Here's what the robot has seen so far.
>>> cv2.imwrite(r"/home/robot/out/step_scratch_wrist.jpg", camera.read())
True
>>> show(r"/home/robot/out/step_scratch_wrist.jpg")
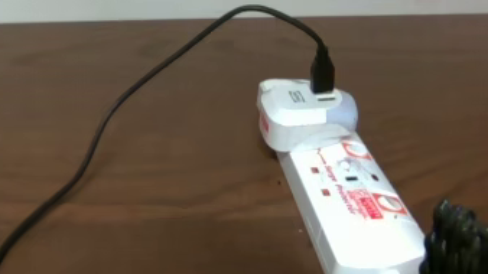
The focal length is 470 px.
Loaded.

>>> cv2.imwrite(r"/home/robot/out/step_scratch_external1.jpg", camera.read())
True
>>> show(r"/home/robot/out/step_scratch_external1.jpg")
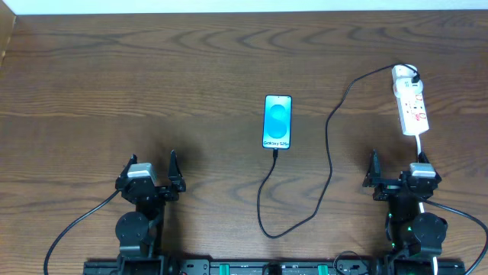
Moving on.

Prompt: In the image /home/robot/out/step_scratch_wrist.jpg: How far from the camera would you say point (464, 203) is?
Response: About 366 mm

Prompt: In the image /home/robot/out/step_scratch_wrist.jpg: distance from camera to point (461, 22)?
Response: About 649 mm

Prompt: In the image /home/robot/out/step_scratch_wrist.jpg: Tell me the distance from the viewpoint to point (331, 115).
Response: About 346 mm

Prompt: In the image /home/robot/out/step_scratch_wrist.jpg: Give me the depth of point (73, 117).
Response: About 409 mm

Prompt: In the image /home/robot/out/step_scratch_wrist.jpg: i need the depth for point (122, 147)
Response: About 382 mm

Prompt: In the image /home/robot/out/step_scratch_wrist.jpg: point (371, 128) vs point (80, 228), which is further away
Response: Point (371, 128)

